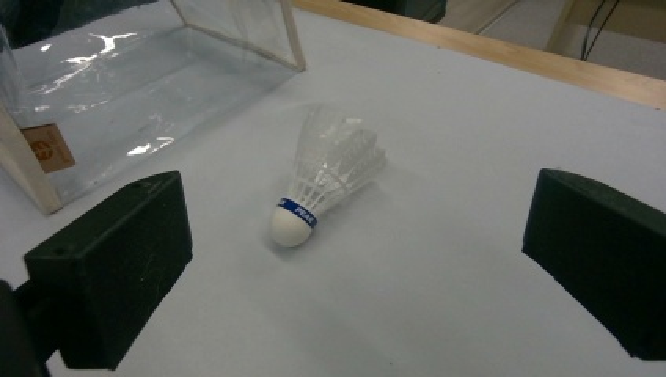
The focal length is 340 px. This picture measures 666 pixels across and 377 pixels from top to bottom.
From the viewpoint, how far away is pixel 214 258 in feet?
0.669

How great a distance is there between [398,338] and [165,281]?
12.8cm

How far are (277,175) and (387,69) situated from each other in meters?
0.173

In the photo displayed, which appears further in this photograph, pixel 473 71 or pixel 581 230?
pixel 473 71

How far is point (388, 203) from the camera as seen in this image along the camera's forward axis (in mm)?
228

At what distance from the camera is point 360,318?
0.177 meters

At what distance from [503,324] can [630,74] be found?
1.144 feet

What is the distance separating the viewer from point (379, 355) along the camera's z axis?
16.4 cm

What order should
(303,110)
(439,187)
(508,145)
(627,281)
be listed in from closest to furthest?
(627,281) < (439,187) < (508,145) < (303,110)

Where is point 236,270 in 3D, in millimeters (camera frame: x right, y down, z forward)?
(-56, 48, 198)

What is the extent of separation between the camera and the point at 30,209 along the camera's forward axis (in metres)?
0.234

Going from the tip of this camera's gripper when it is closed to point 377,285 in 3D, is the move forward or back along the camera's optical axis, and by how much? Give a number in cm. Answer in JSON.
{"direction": "forward", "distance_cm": 7.7}

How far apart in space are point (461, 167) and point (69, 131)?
1.076 feet

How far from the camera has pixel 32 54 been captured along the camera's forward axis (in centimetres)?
39.2

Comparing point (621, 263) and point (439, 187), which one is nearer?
point (621, 263)

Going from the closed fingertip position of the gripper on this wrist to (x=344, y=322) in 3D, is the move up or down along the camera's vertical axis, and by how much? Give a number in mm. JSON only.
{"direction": "down", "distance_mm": 63}

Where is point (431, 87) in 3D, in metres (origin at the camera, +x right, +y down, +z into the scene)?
(0.092, -0.094, 0.319)

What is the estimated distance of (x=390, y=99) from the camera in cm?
30.7

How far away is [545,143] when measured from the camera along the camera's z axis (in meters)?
0.262

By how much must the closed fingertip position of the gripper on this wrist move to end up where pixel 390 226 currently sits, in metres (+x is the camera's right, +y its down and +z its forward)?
(0.028, 0.018, 0.103)

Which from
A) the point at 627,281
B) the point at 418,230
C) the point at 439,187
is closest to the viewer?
the point at 627,281

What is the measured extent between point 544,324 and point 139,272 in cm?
18.7

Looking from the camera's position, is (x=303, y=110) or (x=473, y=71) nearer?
(x=303, y=110)

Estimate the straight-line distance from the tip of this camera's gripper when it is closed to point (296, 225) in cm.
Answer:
8.8

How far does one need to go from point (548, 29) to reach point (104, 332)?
2.509 meters

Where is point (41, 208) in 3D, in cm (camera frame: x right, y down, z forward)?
(-19.2, 1.3, 22.4)

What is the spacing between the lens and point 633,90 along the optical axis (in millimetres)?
337
